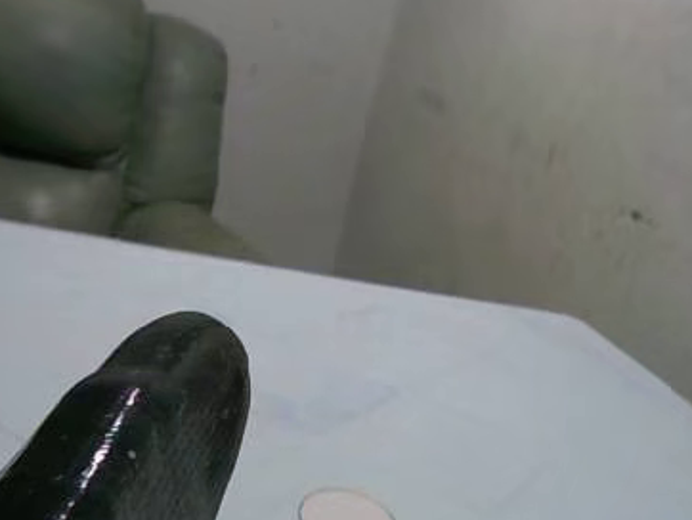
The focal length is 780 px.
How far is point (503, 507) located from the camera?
0.426 meters

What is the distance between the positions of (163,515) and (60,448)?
12 millimetres

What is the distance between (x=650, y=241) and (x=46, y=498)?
905mm

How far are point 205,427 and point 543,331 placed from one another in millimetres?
718

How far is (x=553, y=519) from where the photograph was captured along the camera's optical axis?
424 mm

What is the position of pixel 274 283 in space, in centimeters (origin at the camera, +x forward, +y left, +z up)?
(76.6, 6.7, -2.3)

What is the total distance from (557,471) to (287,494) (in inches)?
7.35

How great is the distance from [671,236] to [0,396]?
709mm

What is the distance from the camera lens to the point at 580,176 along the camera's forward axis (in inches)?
40.10

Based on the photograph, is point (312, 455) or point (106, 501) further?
point (312, 455)

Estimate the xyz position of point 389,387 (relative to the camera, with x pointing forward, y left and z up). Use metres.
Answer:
(0.547, -0.032, -0.090)

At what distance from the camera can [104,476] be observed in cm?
6.7

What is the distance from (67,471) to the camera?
0.066 meters

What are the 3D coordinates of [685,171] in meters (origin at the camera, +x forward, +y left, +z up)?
(0.845, -0.389, 0.103)

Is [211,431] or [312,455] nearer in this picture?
[211,431]

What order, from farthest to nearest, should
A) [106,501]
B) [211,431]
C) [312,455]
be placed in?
[312,455]
[211,431]
[106,501]

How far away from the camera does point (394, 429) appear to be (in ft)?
1.598

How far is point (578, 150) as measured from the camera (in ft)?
3.378

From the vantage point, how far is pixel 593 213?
0.983m

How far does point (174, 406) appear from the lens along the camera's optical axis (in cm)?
7.8

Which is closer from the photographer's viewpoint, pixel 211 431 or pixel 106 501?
pixel 106 501

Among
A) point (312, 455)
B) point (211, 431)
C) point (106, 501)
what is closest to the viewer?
point (106, 501)

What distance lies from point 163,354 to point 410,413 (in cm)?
44.1
